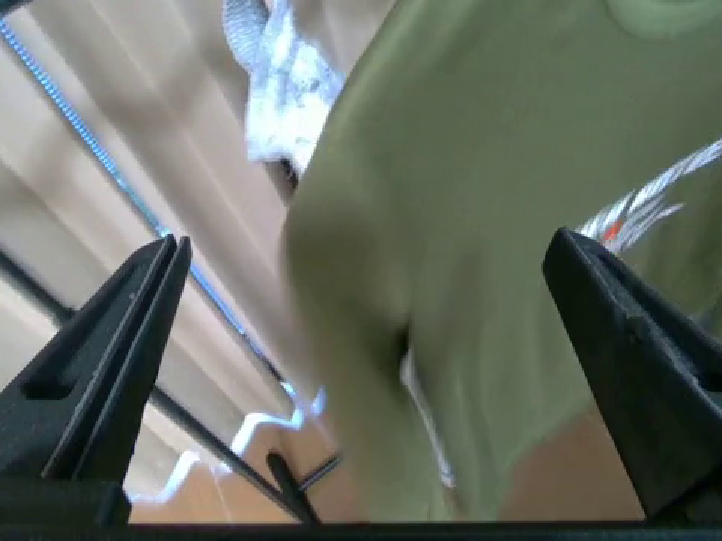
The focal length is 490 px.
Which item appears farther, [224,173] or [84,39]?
[224,173]

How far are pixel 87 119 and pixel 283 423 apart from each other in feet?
2.997

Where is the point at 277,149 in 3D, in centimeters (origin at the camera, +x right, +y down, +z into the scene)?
(-6.5, -9.4, 37.6)

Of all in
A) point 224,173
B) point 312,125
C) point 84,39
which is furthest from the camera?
point 224,173

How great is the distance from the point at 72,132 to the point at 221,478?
98.5cm

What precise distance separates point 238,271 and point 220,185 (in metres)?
0.187

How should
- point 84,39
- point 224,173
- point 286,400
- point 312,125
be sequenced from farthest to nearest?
point 286,400
point 224,173
point 84,39
point 312,125

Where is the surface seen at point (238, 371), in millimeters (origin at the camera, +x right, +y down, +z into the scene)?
(-277, 229, 1081)

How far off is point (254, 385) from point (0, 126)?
29.65 inches

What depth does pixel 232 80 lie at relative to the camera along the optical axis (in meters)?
0.677

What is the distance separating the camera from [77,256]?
73.4cm

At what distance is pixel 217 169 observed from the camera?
774 millimetres

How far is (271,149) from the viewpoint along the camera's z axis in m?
0.378

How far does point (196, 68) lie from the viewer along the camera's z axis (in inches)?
25.42

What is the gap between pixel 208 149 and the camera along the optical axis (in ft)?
2.440

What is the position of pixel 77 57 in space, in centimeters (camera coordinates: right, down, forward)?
(-34.1, -25.7, 56.1)

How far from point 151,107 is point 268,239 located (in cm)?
33.2

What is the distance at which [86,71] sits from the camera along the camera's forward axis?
1.890 ft

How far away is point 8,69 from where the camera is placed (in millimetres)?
532

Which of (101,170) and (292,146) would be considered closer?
(292,146)

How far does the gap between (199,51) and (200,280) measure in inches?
15.47

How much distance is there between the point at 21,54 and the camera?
0.527 meters

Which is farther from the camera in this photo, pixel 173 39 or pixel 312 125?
pixel 173 39
